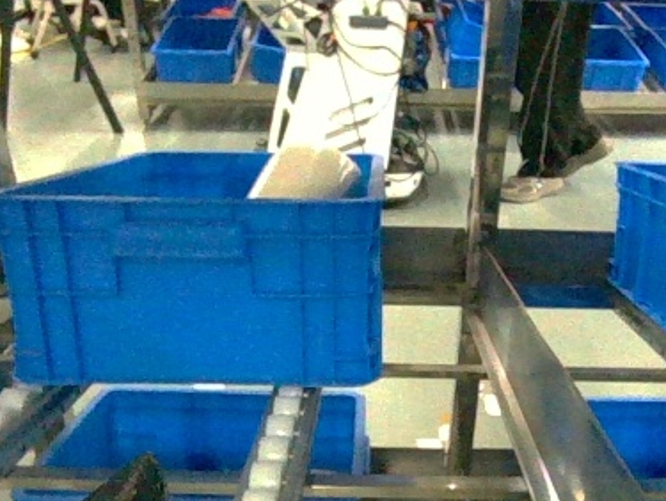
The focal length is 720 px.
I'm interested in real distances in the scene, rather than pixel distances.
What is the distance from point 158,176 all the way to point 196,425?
15.90 inches

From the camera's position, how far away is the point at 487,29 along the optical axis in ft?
2.899

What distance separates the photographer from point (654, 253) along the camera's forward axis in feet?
2.700

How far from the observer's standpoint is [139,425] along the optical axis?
1.133 meters

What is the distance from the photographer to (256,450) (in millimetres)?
552

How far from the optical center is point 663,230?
79.6cm

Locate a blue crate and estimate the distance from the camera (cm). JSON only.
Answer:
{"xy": [194, 269], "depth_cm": 59.8}

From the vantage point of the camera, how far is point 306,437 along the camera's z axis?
0.567 m

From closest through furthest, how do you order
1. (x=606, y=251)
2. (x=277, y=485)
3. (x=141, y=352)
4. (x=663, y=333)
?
(x=277, y=485) < (x=141, y=352) < (x=663, y=333) < (x=606, y=251)

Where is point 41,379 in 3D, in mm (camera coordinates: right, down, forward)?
(-249, 112, 635)

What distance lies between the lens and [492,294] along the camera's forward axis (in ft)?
2.805

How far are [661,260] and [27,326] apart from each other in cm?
66.5

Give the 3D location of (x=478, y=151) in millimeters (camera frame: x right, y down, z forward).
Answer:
(191, -128, 940)

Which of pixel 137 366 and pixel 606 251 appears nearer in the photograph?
pixel 137 366

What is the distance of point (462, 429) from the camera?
3.140 ft

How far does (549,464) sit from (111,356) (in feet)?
1.238

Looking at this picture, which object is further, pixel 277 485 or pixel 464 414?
pixel 464 414

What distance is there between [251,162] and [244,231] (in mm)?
403
